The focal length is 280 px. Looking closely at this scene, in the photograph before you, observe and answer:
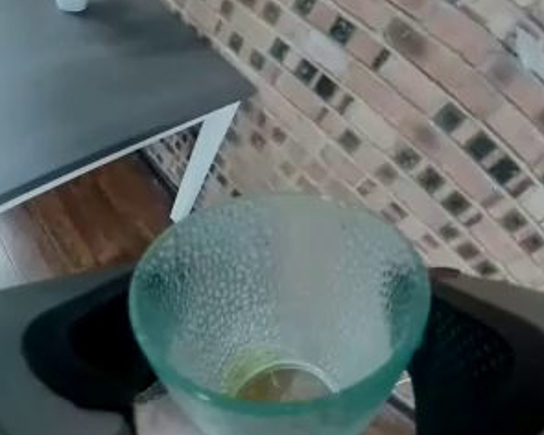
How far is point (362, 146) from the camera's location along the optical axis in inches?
21.94

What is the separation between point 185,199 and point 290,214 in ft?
3.354

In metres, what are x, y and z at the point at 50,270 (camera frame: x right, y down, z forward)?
(-0.789, 0.239, 0.903)

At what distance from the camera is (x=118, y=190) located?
114.1cm

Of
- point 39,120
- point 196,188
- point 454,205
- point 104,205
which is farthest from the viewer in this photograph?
point 104,205

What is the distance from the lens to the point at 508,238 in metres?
0.487

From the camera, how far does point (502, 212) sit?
0.464 metres

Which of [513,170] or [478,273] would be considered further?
[478,273]

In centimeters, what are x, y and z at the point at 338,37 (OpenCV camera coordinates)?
(12.9, -33.3, 44.1)

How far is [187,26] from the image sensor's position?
2.038ft

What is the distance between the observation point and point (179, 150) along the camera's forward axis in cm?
100.1

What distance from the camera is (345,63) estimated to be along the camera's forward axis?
466 millimetres

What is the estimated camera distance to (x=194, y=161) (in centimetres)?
89.3

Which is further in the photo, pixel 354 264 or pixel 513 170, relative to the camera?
pixel 513 170

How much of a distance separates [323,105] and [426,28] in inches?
10.27

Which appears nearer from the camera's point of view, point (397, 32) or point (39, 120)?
point (39, 120)

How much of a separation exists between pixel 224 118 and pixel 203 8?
306 mm

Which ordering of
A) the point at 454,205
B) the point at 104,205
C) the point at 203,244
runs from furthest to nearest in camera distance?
the point at 104,205 → the point at 454,205 → the point at 203,244

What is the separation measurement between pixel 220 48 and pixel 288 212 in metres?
0.674

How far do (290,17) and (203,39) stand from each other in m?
0.281

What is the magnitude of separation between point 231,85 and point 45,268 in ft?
3.097

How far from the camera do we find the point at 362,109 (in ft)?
1.663

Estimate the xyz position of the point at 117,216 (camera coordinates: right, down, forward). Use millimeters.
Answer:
(-633, 23, 1096)
